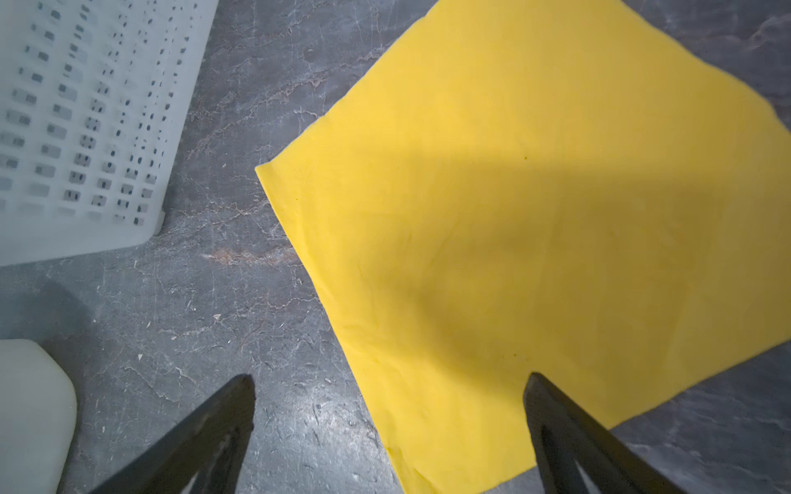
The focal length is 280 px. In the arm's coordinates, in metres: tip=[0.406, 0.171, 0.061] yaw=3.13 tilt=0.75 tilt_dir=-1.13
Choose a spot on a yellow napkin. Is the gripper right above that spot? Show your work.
Yellow napkin: pixel (531, 204)
Spot straight below the gripper: (420, 363)
Gap right in the picture: about 0.055 m
Gap up in the picture: about 0.070 m
Picture right, in the arm's axes = (cos(yaw), sin(yaw)) = (cos(3.13), sin(3.13)) = (-1.000, 0.012)
Picture up, in the arm's axes = (-sin(yaw), cos(yaw)) = (-0.012, -1.000)
Move = gap right * picture right + gap up * picture up = 0.055 * (-1.000, 0.012) + 0.070 * (-0.012, -1.000) = (-0.056, -0.069) m
Target = tip + move = (0.406, 0.171) + (-0.056, -0.069) = (0.350, 0.102) m
Length of the move = sqrt((-0.056)^2 + (-0.069)^2) = 0.089 m
Lined up (within 0.02 m)? 0.089 >= 0.02, so no
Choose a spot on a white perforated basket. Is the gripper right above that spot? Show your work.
White perforated basket: pixel (75, 55)
Spot straight below the gripper: (420, 363)
Gap right in the picture: about -0.186 m
Gap up in the picture: about 0.162 m
Picture right, in the arm's axes = (cos(yaw), sin(yaw)) = (cos(3.13), sin(3.13)) = (-1.000, 0.012)
Picture up, in the arm's axes = (-sin(yaw), cos(yaw)) = (-0.012, -1.000)
Move = gap right * picture right + gap up * picture up = -0.186 * (-1.000, 0.012) + 0.162 * (-0.012, -1.000) = (0.184, -0.164) m
Target = tip + move = (0.406, 0.171) + (0.184, -0.164) = (0.590, 0.007) m
Length of the move = sqrt(0.184^2 + (-0.164)^2) = 0.246 m
Lined up (within 0.02 m)? 0.246 >= 0.02, so no
